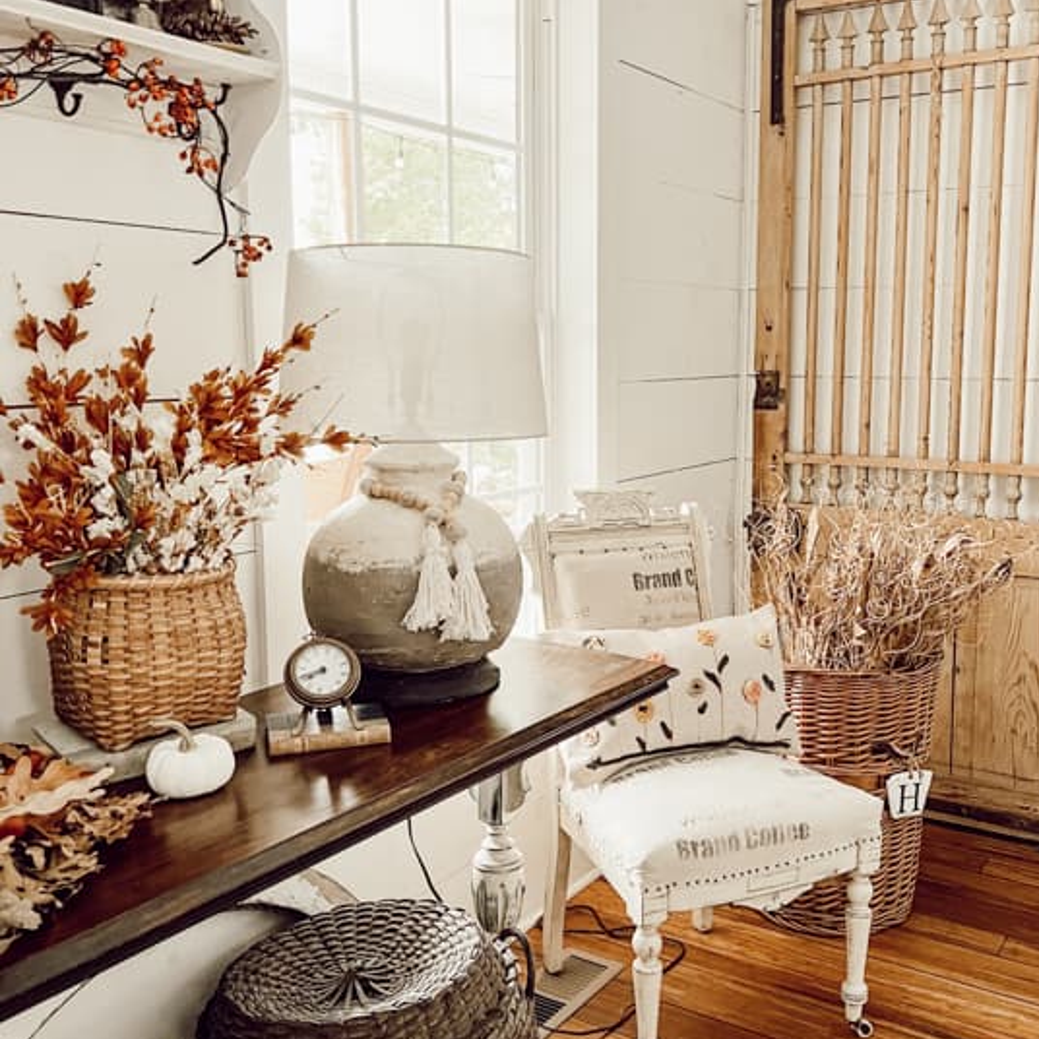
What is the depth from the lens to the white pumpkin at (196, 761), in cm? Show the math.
Opposite edges: (145, 764), (236, 764)
Physical size across the view ≈ 10.1 cm
Apparent size = 236 - 145 = 91 px
Focal length ≈ 1210 px
Depth = focal length · physical size / apparent size = 1210 · 10.1 / 91 = 134.3 cm
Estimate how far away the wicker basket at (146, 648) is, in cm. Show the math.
Opposite edges: (46, 649), (247, 649)
Physical size across the view ≈ 22.7 cm
Apparent size = 247 - 46 = 201 px
Depth = focal length · physical size / apparent size = 1210 · 22.7 / 201 = 136.7 cm
